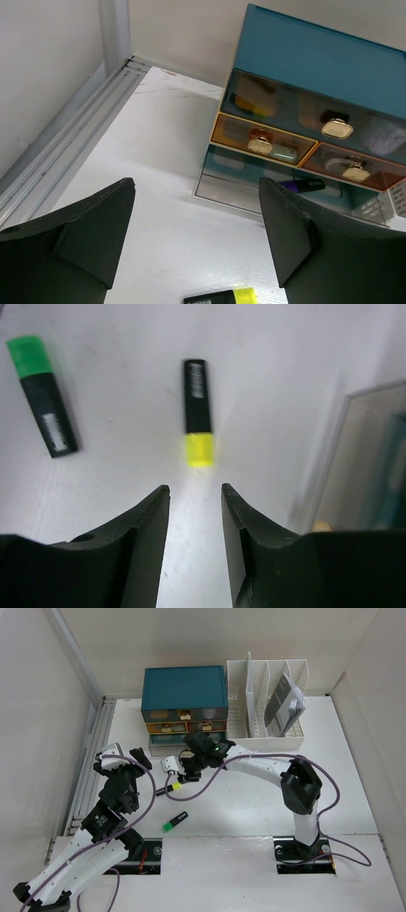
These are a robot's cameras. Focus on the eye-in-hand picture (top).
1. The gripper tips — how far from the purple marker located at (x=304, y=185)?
around 40.5 cm
